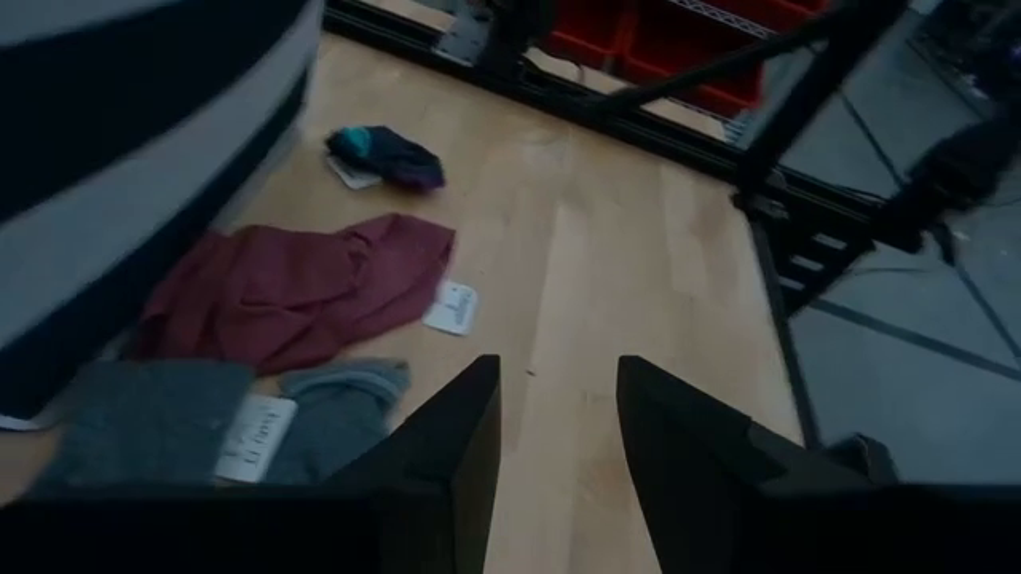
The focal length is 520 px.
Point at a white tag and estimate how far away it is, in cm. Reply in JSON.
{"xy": [264, 416], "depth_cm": 30.1}
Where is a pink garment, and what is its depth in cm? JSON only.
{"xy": [275, 295], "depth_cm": 33.3}
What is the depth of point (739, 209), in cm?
66.4
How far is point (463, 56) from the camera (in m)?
0.652
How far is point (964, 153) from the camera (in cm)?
63.8
